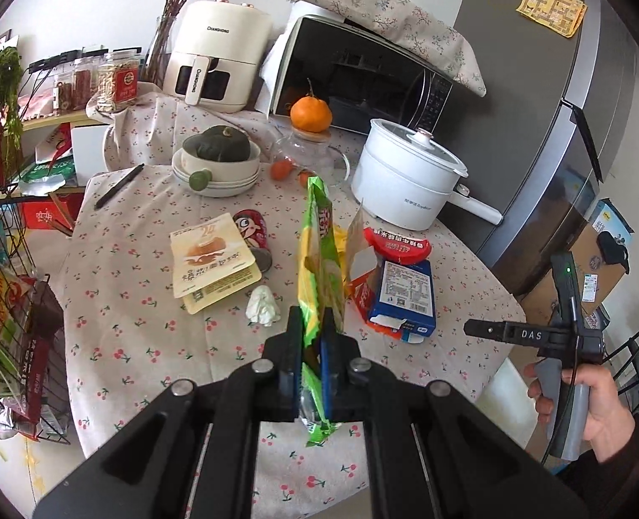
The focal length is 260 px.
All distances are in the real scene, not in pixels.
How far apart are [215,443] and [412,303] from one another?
0.333 metres

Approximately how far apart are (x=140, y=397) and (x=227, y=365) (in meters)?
0.095

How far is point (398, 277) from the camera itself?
1.236ft

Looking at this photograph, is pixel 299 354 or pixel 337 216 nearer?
pixel 299 354

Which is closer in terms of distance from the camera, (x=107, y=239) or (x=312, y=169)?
(x=107, y=239)

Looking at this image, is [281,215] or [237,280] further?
[281,215]

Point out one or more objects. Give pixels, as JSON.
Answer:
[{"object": "green snack bag", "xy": [319, 255]}]

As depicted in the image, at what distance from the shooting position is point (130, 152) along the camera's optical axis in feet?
1.432

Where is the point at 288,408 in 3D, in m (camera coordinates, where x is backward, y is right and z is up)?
(-0.063, -0.008, -0.042)

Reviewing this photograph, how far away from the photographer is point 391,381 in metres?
0.068

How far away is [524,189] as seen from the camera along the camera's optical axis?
1.738 feet

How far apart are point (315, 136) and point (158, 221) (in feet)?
1.073

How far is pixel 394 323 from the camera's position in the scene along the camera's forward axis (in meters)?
0.325

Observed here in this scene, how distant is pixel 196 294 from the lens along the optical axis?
0.262m

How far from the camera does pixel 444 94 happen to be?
21.64 inches

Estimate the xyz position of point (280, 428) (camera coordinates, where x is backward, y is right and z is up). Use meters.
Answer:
(-0.200, -0.034, -0.156)

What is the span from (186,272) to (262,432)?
0.182 m

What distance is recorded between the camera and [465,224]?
0.739 meters
